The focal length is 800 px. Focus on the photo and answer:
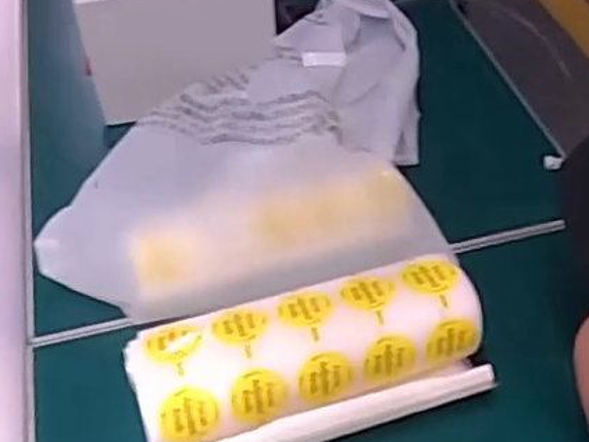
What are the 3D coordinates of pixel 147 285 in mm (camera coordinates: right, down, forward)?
(-81, 36, 442)

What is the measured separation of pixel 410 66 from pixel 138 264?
23.1 centimetres

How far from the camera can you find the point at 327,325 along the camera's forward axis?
1.233 ft

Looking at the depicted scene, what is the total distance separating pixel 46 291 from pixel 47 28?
560 mm

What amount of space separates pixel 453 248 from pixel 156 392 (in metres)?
0.20

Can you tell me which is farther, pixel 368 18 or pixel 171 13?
pixel 368 18

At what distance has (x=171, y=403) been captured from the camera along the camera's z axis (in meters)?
0.36

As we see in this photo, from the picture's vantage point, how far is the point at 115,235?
444mm

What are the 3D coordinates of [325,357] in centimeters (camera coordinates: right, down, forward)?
(1.4, 6.3, 37.2)

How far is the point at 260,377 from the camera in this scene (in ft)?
1.20

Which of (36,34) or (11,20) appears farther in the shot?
(36,34)

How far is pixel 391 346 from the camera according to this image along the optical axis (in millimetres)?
378

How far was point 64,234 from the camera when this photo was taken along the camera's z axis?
44.1 centimetres

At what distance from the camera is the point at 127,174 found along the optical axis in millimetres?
472

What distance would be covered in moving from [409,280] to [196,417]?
12.1 cm

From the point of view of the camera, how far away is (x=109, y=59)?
0.53m

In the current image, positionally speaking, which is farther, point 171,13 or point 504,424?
point 171,13

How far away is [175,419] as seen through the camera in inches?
14.20

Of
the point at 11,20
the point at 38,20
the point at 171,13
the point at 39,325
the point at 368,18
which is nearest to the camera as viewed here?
the point at 39,325

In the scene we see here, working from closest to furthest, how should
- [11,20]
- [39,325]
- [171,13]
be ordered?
[39,325] < [171,13] < [11,20]

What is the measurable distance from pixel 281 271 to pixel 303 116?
10.0cm

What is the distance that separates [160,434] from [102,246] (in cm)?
12.0

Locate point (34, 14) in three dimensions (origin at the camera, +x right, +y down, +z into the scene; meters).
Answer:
(-0.302, -0.239, 0.904)
